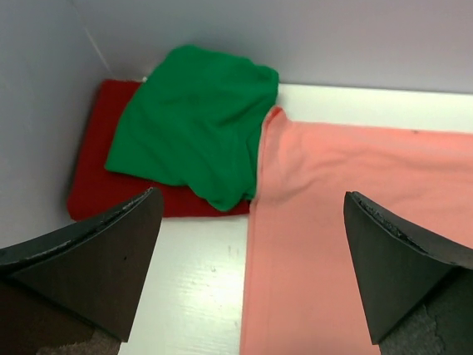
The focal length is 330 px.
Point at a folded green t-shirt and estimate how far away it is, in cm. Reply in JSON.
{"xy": [195, 115], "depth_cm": 39.9}
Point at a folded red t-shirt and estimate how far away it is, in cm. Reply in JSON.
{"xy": [92, 165], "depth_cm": 41.5}
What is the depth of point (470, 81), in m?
0.473
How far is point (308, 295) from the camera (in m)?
0.369
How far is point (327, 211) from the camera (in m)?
0.414
